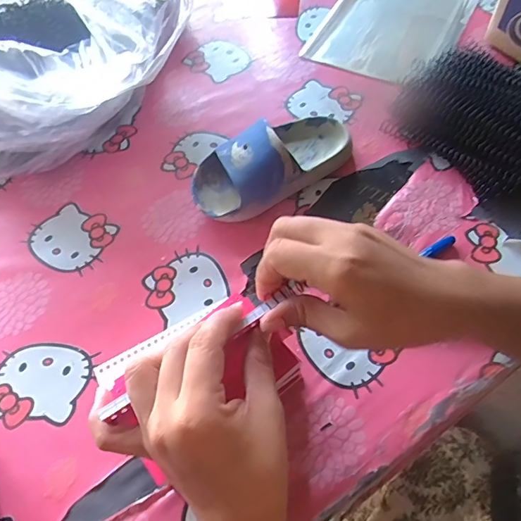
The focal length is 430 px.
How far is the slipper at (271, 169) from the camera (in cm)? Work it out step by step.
Edges: (195, 205), (339, 121)
Actual size parallel to the image plane ~ 17.0 cm
Apparent size = sqrt((339 - 195)**2 + (205 - 121)**2) = 167 px
Distance = focal length * actual size / apparent size = 430 * 17.0 / 167 = 43.8 cm
